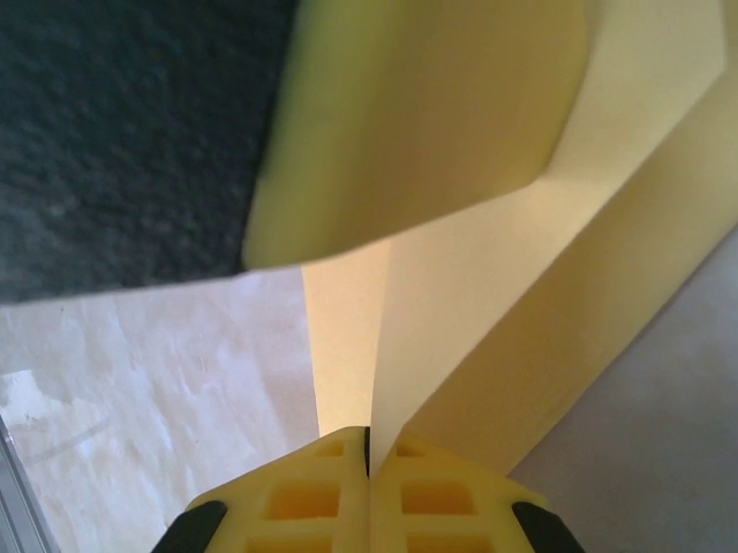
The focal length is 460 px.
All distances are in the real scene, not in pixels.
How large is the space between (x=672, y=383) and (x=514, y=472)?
0.110 ft

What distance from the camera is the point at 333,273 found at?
113mm

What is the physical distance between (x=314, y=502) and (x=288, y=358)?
0.178ft

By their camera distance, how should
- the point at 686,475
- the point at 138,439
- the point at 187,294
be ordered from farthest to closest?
the point at 138,439 > the point at 187,294 > the point at 686,475

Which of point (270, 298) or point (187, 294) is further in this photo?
point (187, 294)

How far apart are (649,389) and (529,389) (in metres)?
0.019

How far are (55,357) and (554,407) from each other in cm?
21.7

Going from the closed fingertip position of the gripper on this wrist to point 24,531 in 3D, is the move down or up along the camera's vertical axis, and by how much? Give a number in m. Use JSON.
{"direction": "down", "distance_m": 0.094}

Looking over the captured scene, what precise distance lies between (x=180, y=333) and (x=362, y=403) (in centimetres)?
7.6

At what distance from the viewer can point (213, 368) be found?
14.1 cm

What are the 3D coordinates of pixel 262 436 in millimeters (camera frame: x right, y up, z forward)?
(-31, -44, 129)

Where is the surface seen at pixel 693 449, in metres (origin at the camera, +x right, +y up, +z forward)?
(0.052, -0.027, 0.072)

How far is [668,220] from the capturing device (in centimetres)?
7.2

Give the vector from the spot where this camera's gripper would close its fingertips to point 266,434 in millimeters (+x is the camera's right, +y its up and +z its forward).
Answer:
(-30, -8, 35)

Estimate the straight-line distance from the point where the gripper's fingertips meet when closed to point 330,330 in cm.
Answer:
3.2

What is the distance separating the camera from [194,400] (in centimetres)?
14.7

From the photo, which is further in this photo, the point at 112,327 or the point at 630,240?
the point at 112,327

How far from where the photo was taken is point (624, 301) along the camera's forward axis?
0.075 metres

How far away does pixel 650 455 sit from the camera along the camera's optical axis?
0.076 meters

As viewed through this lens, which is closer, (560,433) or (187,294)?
(560,433)

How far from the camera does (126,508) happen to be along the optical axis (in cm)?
17.4

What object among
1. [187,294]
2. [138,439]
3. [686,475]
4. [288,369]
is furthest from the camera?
[138,439]

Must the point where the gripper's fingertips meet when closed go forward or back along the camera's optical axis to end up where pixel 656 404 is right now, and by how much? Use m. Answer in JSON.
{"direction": "back", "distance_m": 0.018}

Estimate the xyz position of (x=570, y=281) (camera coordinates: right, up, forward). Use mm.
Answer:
(35, 0, 78)

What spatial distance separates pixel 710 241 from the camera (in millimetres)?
70

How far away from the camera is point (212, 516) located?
60 mm
